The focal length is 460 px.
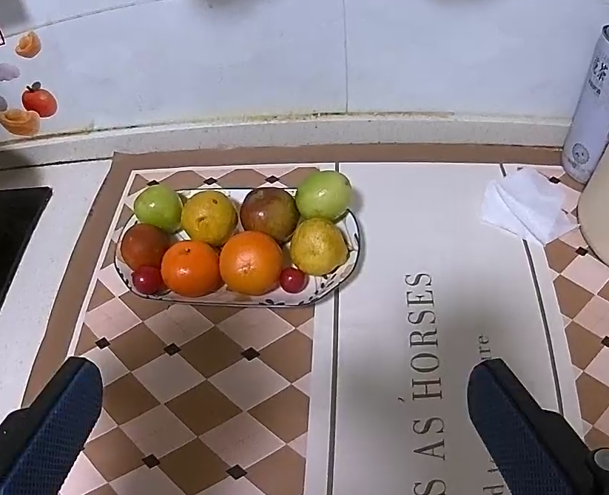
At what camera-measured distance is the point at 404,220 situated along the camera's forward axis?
53.9 centimetres

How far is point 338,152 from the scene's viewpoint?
61.7cm

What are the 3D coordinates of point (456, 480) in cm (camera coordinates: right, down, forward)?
(13.8, 21.0, 35.9)

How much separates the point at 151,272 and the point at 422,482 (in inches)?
13.46

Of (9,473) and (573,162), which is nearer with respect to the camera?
(9,473)

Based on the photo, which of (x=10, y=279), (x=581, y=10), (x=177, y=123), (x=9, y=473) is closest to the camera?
(x=9, y=473)

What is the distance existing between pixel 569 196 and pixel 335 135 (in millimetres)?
335

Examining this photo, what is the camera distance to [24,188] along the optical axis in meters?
0.63

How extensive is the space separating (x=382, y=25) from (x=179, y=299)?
389 millimetres

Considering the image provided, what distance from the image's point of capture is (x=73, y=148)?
637 mm

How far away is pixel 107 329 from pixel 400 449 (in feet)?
1.10

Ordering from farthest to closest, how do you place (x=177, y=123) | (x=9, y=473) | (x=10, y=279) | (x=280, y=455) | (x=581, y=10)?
(x=177, y=123), (x=10, y=279), (x=581, y=10), (x=280, y=455), (x=9, y=473)

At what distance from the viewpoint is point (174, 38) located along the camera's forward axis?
506 mm

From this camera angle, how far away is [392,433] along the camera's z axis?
1.284 feet

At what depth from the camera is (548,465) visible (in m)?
0.07

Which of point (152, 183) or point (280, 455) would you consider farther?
point (152, 183)

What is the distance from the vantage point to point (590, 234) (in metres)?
0.48

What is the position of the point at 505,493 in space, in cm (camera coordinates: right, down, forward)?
(18.4, 22.3, 34.4)

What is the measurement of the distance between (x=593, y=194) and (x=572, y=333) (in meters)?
0.17

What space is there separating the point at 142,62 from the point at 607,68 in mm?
584

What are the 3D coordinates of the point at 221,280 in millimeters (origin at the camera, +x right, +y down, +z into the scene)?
(-87, 35, 479)

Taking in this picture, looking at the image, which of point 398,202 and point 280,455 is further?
point 398,202

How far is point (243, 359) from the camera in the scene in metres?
0.45
